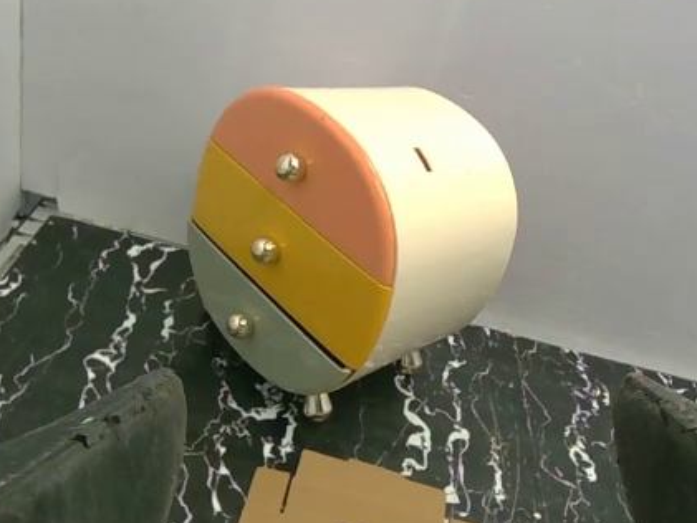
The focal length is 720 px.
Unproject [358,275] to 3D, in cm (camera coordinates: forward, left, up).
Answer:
(52.1, -0.8, -1.1)

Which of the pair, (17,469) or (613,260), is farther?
(613,260)

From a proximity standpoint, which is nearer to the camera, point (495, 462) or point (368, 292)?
point (368, 292)

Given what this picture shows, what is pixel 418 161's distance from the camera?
1.752 ft

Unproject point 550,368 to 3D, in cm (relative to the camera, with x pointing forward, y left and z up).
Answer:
(78.0, -22.6, -11.9)

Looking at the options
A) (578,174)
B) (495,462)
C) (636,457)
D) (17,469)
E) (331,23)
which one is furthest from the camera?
(578,174)

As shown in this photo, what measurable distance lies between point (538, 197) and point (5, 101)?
52.9 cm

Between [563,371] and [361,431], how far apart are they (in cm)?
27.7

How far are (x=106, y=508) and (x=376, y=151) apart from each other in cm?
41.9

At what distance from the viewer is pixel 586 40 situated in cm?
66.8

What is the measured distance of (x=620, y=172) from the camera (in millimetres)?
731

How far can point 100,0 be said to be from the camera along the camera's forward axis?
2.249ft

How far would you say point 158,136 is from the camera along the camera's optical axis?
0.749 meters

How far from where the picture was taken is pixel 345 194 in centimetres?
51.5

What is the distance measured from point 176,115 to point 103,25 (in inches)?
3.98

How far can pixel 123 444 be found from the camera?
119mm

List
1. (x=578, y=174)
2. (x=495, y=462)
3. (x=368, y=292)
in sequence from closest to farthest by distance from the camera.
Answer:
(x=368, y=292) < (x=495, y=462) < (x=578, y=174)

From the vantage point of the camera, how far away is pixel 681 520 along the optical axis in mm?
108

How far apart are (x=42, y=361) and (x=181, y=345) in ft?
0.375

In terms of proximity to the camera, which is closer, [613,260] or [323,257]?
[323,257]

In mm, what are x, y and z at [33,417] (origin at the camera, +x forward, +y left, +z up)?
(548, 234, -118)

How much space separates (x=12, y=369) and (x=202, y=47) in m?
0.337

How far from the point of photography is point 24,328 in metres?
0.622
